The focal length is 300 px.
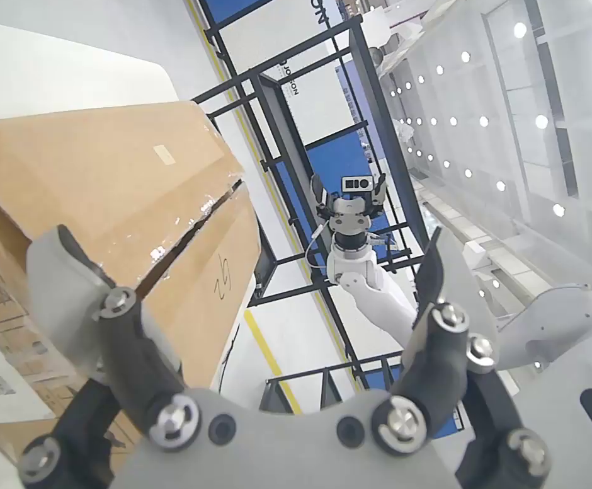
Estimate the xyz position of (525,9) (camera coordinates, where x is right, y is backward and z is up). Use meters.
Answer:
(3.153, -3.690, 3.180)

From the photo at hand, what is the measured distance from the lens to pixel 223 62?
2818 millimetres

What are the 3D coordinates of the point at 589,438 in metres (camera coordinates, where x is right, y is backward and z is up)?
(0.320, -0.321, -0.213)

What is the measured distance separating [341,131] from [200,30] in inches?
63.94

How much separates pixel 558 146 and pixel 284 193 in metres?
4.309

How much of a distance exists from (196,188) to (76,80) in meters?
0.309

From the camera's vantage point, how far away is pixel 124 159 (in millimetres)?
211

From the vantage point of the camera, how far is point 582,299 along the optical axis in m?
0.478

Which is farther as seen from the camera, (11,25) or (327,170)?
(327,170)

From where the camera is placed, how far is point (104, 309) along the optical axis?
0.085 meters

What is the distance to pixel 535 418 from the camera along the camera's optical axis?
386 millimetres

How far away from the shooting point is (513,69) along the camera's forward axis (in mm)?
4311

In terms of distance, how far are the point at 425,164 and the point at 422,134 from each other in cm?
68.1

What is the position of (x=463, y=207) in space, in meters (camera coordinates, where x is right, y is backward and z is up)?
(3.578, -6.437, 0.785)

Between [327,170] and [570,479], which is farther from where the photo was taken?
[327,170]

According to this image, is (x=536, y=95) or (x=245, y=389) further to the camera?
(x=536, y=95)

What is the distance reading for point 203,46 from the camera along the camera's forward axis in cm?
253.6

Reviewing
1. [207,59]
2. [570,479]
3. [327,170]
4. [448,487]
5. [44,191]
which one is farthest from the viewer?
[327,170]

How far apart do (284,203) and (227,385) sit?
2121 millimetres

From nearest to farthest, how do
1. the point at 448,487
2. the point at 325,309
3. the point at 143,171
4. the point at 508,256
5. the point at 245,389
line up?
the point at 448,487, the point at 143,171, the point at 245,389, the point at 325,309, the point at 508,256

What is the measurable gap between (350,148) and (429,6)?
128.16 inches

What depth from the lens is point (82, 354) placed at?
0.282 ft

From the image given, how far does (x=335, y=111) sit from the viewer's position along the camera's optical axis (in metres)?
2.867
